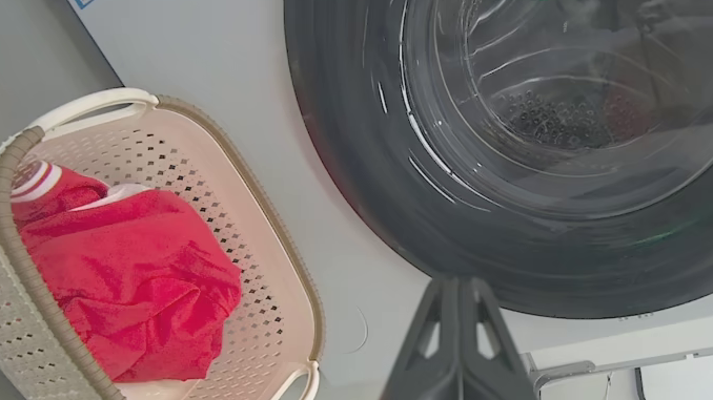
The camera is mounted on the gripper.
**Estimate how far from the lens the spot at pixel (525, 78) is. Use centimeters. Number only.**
44.5

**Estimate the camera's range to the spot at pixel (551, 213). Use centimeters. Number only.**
45.1

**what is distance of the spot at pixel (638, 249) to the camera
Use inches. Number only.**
15.9

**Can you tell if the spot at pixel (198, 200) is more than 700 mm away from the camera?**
no

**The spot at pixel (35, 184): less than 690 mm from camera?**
yes

